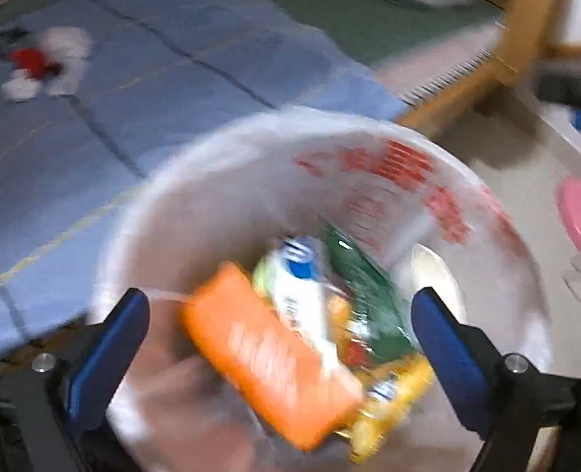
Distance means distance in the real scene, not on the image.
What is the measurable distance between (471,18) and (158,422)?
3.371 feet

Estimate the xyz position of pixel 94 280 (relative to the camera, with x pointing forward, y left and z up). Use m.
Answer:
(0.232, 0.146, -0.037)

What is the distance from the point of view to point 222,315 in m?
0.236

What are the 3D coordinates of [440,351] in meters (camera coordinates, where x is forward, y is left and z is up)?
(0.095, -0.045, -0.036)

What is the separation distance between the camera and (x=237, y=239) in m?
0.289

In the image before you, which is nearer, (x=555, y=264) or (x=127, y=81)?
(x=127, y=81)

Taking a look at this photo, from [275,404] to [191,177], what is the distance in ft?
0.536

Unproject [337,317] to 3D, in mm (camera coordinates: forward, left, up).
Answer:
(277, -38, -66)

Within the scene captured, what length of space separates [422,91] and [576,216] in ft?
2.735

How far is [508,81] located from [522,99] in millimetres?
616

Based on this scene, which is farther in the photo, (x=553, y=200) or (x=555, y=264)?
(x=553, y=200)

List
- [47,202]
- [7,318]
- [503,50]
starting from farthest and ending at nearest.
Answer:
1. [503,50]
2. [47,202]
3. [7,318]

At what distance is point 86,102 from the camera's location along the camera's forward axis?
329 millimetres

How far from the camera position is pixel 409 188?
0.882ft

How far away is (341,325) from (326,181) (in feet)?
0.389

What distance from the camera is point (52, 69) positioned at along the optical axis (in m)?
0.338

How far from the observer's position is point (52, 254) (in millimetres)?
232

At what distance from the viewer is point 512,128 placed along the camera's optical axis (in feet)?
3.550

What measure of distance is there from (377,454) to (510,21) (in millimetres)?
792

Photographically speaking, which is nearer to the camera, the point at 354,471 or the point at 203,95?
the point at 354,471

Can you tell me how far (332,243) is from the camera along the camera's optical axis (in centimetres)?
29.9

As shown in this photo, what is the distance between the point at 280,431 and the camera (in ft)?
0.713

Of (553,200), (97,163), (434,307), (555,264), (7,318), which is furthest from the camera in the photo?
(553,200)
